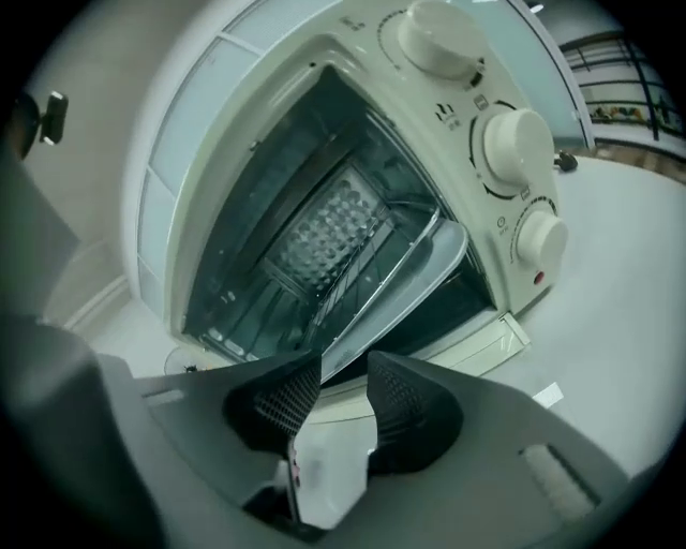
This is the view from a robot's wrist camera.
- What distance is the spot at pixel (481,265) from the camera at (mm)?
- About 91 mm from the camera.
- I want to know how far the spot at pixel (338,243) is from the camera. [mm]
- About 345 mm.
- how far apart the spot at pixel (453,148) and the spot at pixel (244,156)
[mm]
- Approximately 105 mm.
